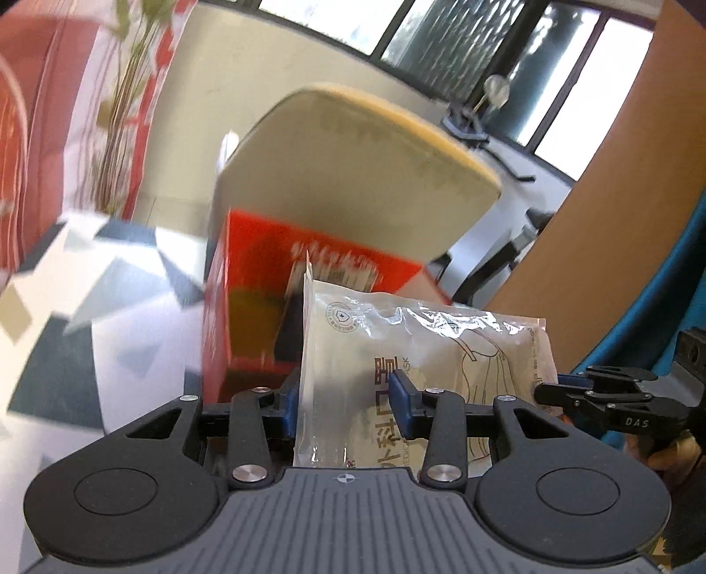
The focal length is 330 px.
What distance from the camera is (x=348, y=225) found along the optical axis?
1.665 ft

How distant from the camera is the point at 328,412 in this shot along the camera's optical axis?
14.1 centimetres

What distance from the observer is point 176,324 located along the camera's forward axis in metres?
0.35

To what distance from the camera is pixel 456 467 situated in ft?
0.20

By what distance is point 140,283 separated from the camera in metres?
0.36

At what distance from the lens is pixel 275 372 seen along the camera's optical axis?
0.21m

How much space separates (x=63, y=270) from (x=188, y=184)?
1331mm

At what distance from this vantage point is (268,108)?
1.34m

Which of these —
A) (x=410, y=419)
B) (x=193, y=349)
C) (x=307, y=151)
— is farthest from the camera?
(x=307, y=151)

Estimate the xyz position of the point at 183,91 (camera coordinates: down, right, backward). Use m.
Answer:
(-0.929, -0.735, -1.137)

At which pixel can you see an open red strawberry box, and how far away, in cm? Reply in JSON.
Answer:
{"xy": [260, 305], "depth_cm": 42.7}

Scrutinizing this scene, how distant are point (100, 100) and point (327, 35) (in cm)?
139.8

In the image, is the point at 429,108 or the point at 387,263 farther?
the point at 429,108

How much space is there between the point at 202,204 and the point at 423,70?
4.779 ft

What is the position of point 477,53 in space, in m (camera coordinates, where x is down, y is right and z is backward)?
(-1.536, 0.819, -1.535)

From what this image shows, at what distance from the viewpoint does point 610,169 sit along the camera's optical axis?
55.5 cm

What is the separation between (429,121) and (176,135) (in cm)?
135.7

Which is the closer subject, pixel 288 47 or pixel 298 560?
pixel 298 560
